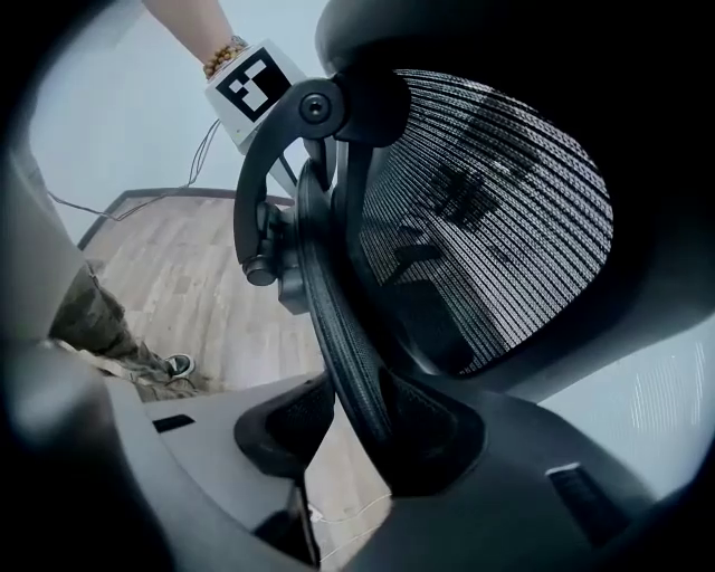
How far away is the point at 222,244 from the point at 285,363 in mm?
986

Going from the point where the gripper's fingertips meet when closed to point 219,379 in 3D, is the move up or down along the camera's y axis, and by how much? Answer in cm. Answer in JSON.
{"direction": "down", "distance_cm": 40.4}

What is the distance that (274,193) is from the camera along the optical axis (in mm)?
1478

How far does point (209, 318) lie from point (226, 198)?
4.322ft

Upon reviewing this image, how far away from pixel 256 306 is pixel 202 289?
0.368 metres

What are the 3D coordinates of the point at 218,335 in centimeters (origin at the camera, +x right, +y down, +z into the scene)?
(-74.4, 27.1, 72.4)

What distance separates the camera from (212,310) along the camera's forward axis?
781mm

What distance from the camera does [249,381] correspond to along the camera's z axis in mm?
672

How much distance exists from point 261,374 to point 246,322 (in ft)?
0.995

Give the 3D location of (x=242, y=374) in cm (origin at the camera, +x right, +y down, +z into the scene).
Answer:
(-56.9, 44.4, 67.7)

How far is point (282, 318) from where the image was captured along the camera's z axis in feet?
3.062

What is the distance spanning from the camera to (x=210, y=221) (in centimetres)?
110.6

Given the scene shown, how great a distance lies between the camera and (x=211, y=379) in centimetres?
59.6

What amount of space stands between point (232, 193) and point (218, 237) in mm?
632

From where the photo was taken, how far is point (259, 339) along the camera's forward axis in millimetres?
813

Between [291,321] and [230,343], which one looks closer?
[230,343]

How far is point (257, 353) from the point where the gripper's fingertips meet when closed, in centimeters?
89.4

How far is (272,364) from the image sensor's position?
0.767 m

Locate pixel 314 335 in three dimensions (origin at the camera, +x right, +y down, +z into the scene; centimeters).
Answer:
(-26.0, 30.1, 95.1)

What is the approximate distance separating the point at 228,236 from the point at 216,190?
0.707m

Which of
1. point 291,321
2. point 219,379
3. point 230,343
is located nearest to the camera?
point 219,379

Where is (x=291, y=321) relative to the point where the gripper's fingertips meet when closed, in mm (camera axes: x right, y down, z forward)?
(-393, 164, 841)

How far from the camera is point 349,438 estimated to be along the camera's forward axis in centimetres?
67.6

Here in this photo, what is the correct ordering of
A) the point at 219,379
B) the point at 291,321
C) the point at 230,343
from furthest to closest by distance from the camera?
the point at 291,321 → the point at 230,343 → the point at 219,379

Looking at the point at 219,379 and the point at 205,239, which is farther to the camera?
the point at 205,239
